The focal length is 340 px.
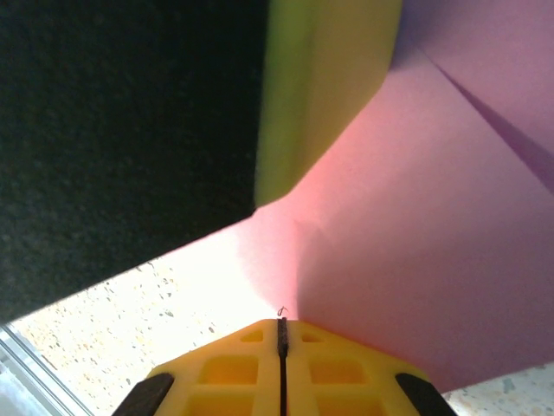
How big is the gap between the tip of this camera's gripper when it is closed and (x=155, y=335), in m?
0.075

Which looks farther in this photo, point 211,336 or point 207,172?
point 211,336

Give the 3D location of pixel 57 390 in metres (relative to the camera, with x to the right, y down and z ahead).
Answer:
(-0.155, 0.126, 0.236)

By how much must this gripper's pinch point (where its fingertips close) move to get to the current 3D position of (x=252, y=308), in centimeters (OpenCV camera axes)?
(-0.9, -0.4, 1.3)

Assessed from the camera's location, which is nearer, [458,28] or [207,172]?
[207,172]

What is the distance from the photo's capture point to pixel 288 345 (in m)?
0.073

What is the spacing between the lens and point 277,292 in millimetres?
98

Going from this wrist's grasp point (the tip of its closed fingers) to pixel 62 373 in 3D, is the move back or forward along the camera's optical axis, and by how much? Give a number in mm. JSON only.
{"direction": "forward", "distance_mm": 125}

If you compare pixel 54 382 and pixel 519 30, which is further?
pixel 54 382

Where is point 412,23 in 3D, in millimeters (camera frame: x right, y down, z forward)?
(24, -33, 59)

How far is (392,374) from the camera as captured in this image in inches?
2.43

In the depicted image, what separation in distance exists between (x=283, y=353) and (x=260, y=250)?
32 mm

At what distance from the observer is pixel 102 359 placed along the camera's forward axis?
0.584 ft

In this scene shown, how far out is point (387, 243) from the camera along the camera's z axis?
0.077 metres

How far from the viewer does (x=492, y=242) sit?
66 mm

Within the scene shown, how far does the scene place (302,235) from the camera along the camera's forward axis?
0.087 meters

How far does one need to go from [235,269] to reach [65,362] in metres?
0.175

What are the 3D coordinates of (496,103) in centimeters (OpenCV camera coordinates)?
(3.8, -1.9, 5.8)

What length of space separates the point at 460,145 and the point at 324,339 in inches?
1.95

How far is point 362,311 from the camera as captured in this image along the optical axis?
0.087 m

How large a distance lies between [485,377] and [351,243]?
1.68 inches

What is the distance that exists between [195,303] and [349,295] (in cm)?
5.9

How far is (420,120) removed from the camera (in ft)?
0.211

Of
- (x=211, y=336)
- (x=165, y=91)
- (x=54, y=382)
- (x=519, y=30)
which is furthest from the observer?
(x=54, y=382)

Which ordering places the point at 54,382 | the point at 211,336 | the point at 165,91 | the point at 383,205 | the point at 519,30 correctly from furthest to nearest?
the point at 54,382 > the point at 211,336 > the point at 383,205 > the point at 519,30 > the point at 165,91

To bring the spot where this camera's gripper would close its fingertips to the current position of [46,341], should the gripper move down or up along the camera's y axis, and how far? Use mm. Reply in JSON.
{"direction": "down", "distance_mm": 46}

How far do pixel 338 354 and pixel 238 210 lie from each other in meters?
0.046
